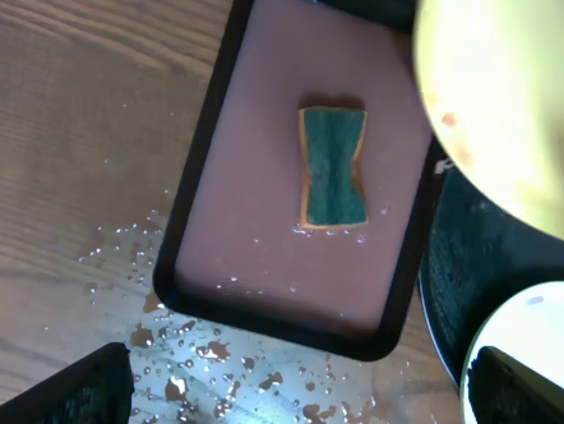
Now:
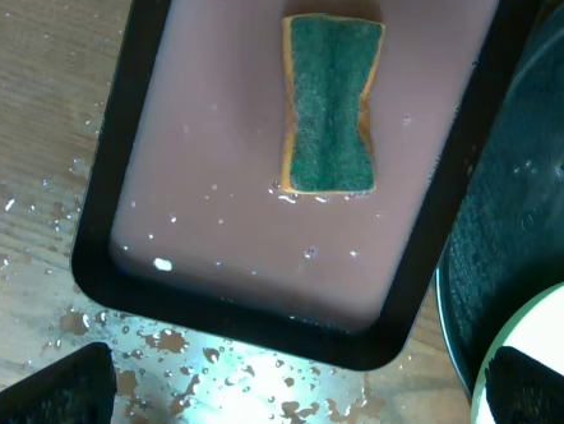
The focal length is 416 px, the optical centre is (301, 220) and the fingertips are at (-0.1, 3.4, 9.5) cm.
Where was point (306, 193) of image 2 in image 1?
[319, 227]
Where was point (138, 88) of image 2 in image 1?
[199, 159]
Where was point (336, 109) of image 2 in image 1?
[336, 168]
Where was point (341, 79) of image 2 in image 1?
[338, 148]
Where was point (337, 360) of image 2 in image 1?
[346, 353]
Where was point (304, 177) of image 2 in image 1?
[316, 215]
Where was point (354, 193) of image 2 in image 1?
[352, 226]
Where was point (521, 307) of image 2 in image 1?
[489, 314]
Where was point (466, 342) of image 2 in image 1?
[451, 347]
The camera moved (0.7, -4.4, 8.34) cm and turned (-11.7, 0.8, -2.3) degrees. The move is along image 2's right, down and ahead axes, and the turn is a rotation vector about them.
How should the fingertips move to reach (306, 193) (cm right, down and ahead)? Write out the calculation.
Same point in image 1: (319, 227)
Lens distortion: small
Corrected for the turn = (319, 227) rotated by (11.7, -0.8, 2.3) degrees = (315, 142)
Parallax in y = 142 − 193 = -51 px
Pixels from centre = 142 − 220 = -78 px
Depth = (focal length × move down − pixels from centre × move ahead) / parallax = (416 × (-4.4) − (-78) × 8.34) / (-51) = (-1830.4 − (-650.52)) / (-51) = -1179.88 / (-51) = 23.1 cm
Right of the camera = (x − centre x) × depth / focal length = (306 − 301) × 23.1 / 416 = 0.3 cm
Down from the camera = (y − centre y) × depth / focal length = (193 − 220) × 23.1 / 416 = -1.5 cm
From the fingertips = (right, down, depth) − fingertips = (0.3, -1.5, 23.1) − (-0.1, 3.4, 9.5) = (0.4, -4.9, 13.6) cm
Between the fingers? no
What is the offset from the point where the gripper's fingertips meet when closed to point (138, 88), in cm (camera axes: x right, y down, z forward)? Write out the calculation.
Same point in image 1: (199, 159)
Lens distortion: small
Corrected for the turn = (199, 159) rotated by (11.7, -0.8, 2.3) degrees = (192, 63)
Parallax in x = 192 − 138 = 54 px
Pixels from centre = 192 − 301 = -109 px
Depth = (focal length × move right − pixels from centre × move ahead) / parallax = (416 × 0.7 − (-109) × 8.34) / 54 = (291.2 − (-909.06)) / 54 = 1200.26 / 54 = 22.2 cm
Right of the camera = (x − centre x) × depth / focal length = (138 − 301) × 22.2 / 416 = -8.7 cm
Down from the camera = (y − centre y) × depth / focal length = (88 − 220) × 22.2 / 416 = -7.0 cm
From the fingertips = (right, down, depth) − fingertips = (-8.7, -7.0, 22.2) − (-0.1, 3.4, 9.5) = (-8.6, -10.4, 12.7) cm
Between the fingers? no
